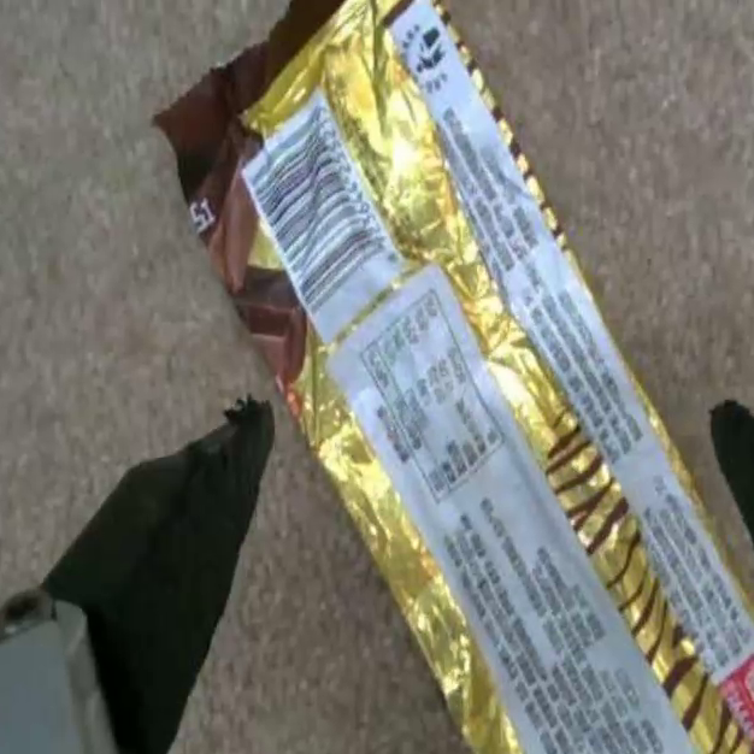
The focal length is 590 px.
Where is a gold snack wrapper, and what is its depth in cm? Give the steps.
Position in the image: (373, 219)
Opposite edges: (356, 522), (631, 376)
Apparent size = sqrt((631 - 356)^2 + (522 - 376)^2) = 311 px
True size ≈ 7.5 cm
Depth = focal length * true size / apparent size = 590 * 7.5 / 311 = 14.2 cm
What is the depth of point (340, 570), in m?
0.150
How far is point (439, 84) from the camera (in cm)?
15.0
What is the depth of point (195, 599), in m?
0.095
